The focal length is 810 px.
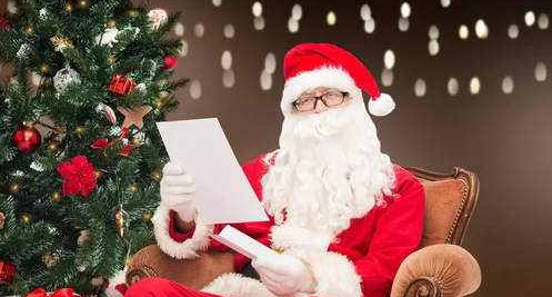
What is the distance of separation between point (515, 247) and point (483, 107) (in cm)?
73

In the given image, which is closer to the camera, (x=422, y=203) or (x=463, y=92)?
(x=422, y=203)

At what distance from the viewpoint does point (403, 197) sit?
8.57ft

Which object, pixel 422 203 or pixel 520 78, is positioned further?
pixel 520 78

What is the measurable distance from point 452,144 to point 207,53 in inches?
54.3

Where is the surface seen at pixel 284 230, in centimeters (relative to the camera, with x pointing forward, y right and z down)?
(269, 3, 27)

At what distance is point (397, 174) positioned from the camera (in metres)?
2.75

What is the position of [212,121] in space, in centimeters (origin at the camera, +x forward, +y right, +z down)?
(223, -17, -7)

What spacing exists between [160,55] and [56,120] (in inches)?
20.5

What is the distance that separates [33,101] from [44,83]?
154 millimetres

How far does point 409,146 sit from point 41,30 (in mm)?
1976

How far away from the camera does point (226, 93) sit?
14.3 ft

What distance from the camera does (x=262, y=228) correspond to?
282 cm

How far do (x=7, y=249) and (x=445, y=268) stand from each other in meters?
1.71

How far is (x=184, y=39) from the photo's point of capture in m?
4.32

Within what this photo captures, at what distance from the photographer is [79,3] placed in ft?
10.4

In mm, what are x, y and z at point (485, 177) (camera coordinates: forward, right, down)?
(4107, 1070, 147)

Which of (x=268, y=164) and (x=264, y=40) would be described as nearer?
(x=268, y=164)

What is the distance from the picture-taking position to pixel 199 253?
2.72 metres

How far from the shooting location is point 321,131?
2742mm

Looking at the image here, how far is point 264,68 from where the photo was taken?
4.35m
